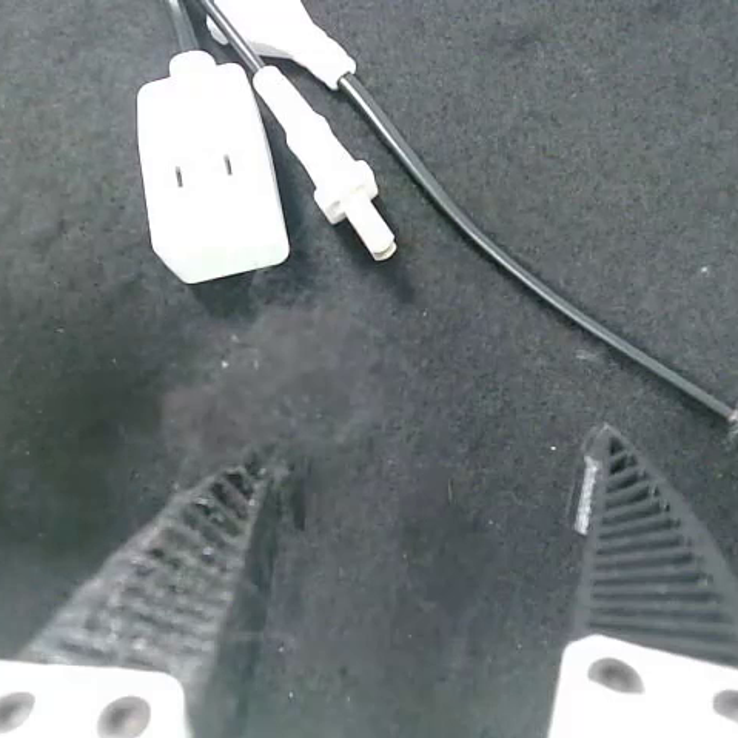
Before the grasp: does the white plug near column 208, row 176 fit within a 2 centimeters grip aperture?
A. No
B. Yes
A.
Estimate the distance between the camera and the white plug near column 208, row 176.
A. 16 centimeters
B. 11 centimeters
A.
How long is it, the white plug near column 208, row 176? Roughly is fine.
6 centimeters.
